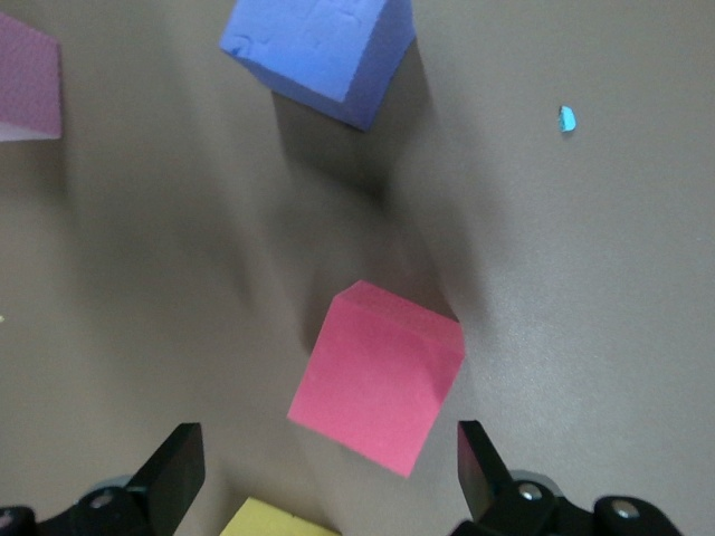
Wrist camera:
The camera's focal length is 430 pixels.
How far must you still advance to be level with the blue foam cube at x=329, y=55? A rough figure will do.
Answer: 1 in.
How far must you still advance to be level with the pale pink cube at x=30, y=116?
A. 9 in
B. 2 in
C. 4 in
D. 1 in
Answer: C
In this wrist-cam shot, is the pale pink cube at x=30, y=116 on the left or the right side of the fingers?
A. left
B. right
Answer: A
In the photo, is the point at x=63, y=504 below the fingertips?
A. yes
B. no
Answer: A
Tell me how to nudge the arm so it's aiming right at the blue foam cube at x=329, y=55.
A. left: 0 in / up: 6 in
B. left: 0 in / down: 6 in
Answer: A
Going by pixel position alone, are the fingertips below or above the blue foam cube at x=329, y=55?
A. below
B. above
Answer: A
